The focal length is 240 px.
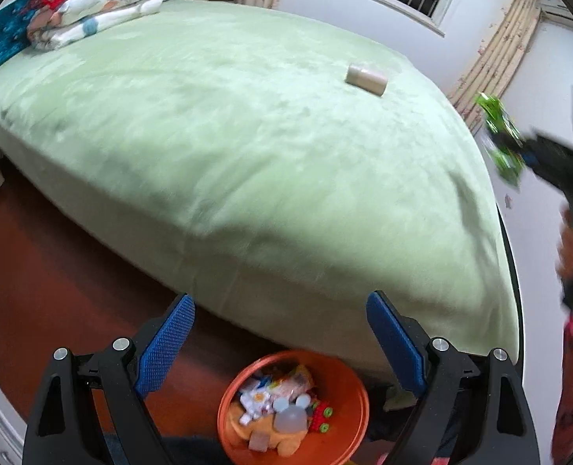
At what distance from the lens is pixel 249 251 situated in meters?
0.197

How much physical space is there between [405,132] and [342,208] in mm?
220

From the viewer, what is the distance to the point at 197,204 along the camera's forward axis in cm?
18.7

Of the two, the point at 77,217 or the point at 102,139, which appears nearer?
the point at 102,139

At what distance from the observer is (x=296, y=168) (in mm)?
195

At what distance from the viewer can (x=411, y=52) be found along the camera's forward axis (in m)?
1.547

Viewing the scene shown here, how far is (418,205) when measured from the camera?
210mm

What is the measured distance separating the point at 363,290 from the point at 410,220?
7.6 cm

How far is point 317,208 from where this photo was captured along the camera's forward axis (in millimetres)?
184

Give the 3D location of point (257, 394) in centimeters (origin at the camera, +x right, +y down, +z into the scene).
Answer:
(-5.1, 29.9, 37.2)

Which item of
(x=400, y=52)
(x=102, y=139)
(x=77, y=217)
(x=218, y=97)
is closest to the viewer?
(x=102, y=139)

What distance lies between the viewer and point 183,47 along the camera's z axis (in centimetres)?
34.4

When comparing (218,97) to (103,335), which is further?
(103,335)

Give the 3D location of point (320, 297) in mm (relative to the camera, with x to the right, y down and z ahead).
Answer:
(32, 61, 220)

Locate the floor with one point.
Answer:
(44, 260)

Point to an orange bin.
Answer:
(342,439)

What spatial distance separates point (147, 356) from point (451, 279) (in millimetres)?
233

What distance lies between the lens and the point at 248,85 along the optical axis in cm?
26.7

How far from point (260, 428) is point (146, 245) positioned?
0.392m
